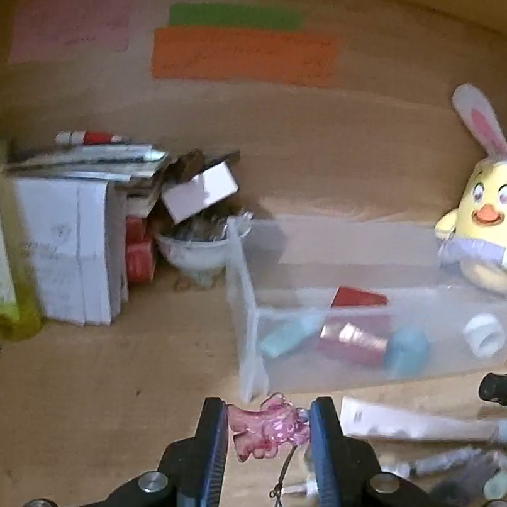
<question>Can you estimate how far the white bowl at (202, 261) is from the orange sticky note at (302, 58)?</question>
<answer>Looks like 26.3 centimeters.</answer>
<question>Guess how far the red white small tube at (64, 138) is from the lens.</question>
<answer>About 36.4 centimeters from the camera.</answer>
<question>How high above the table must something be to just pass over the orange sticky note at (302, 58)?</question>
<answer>Its top is 26.6 centimeters up.</answer>
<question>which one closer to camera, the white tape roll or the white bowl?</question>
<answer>The white tape roll, it seems.</answer>
